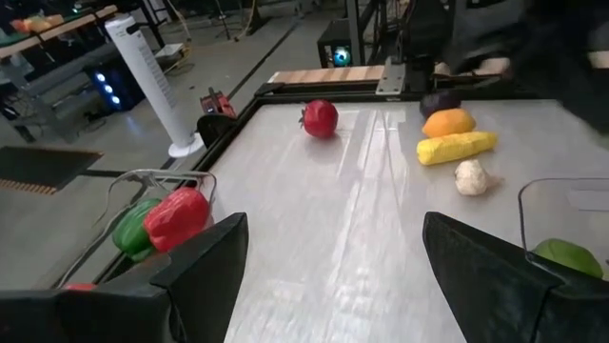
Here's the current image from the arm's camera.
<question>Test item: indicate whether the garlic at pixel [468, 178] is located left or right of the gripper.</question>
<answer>My answer: right.</answer>
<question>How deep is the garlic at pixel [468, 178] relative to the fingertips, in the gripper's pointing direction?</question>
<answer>275 millimetres ahead.</answer>
